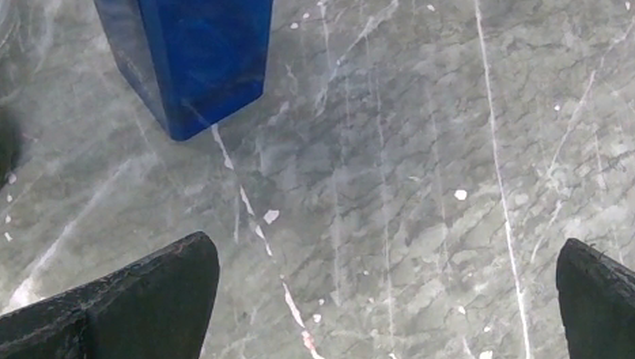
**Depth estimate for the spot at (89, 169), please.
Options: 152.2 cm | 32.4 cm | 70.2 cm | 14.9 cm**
32.4 cm

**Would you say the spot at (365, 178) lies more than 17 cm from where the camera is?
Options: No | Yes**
Yes

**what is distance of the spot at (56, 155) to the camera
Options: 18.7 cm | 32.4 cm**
32.4 cm

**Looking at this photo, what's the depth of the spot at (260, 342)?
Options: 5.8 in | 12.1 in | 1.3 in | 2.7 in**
12.1 in

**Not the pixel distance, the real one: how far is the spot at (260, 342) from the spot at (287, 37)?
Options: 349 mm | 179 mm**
179 mm

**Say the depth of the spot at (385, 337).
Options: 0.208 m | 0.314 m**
0.314 m

